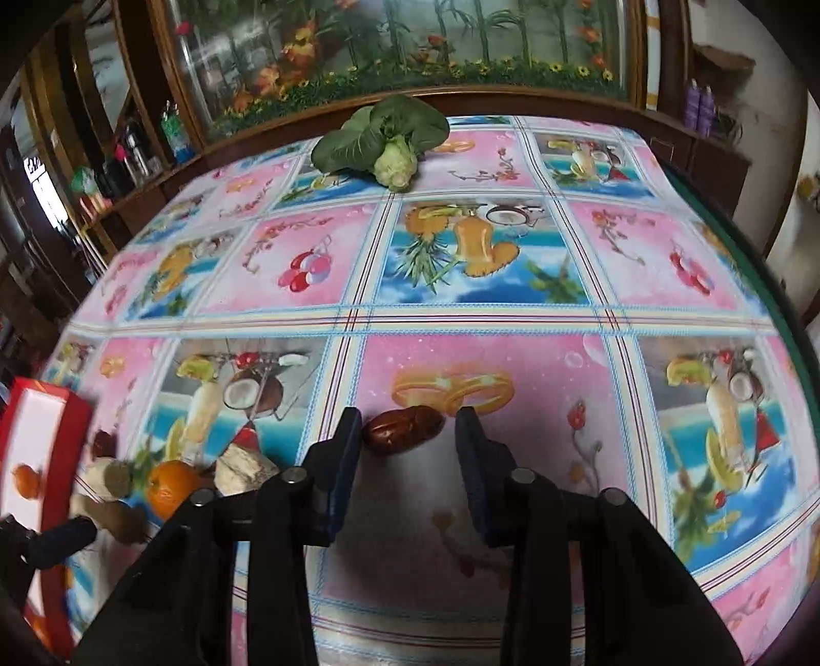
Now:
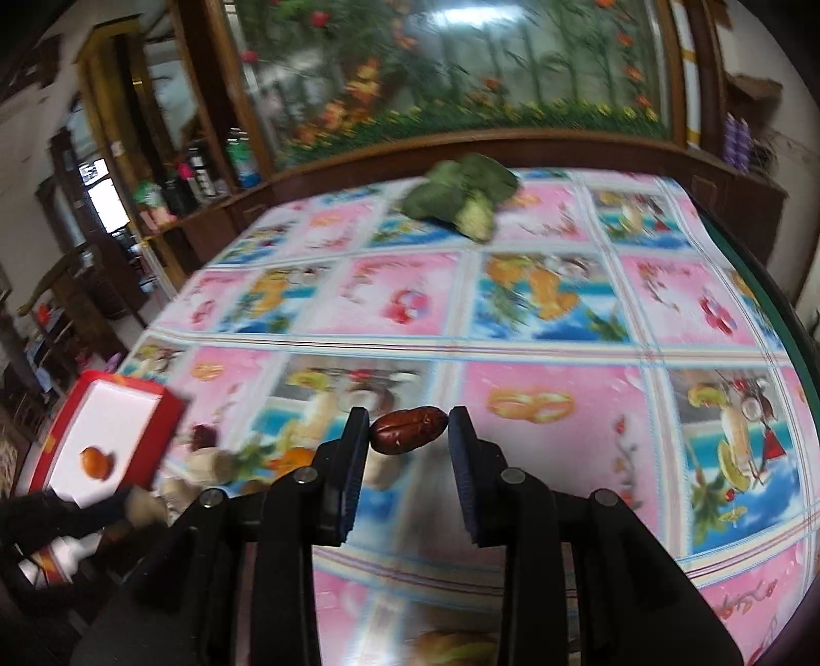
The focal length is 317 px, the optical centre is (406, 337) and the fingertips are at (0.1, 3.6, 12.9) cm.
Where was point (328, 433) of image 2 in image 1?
[210, 433]
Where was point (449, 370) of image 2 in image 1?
[346, 348]
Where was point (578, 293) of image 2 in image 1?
[518, 243]
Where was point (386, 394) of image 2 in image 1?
[270, 383]
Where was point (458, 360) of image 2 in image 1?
[358, 334]
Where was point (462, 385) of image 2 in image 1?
[361, 367]
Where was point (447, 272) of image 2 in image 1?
[357, 227]
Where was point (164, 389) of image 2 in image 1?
[70, 392]
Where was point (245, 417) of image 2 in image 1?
[139, 418]
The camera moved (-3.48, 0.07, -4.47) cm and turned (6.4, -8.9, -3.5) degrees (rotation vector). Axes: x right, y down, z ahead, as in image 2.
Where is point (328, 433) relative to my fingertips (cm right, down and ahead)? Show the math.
Match in image 1: (210, 433)
Lens distortion: too large to triangulate
Estimated depth ~ 19.2 cm
Right of the camera ~ -5.0 cm
Down from the camera ~ 6.1 cm
Offset = (right, down, depth) - fingertips = (-5.0, 6.1, 19.2) - (0.1, 3.6, 12.9) = (-5.1, 2.5, 6.3) cm
Between the fingers? no
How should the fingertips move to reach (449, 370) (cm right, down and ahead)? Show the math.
Match in image 1: (346, 348)
Lens distortion: small
With the camera's turn undone = (346, 348) rotated by (-6.4, 8.9, 3.5) degrees = (394, 381)
Shift in x = 394 - 449 = -55 px
Pixels from centre = 394 - 406 = -12 px
Depth = (focal length * move right - pixels from centre * move ahead) / shift = (317 * (-3.48) - (-12) * (-4.47)) / (-55) = (-1103.16 - 53.64) / (-55) = -1156.8 / (-55) = 21.0 cm
Right of the camera = (x - centre x) * depth / focal length = (449 - 406) * 21.0 / 317 = 2.8 cm
Down from the camera = (y - centre y) * depth / focal length = (370 - 337) * 21.0 / 317 = 2.2 cm
Offset = (right, down, depth) - fingertips = (2.8, 2.2, 21.0) - (0.1, 3.6, 12.9) = (2.7, -1.4, 8.1) cm
Between the fingers? no
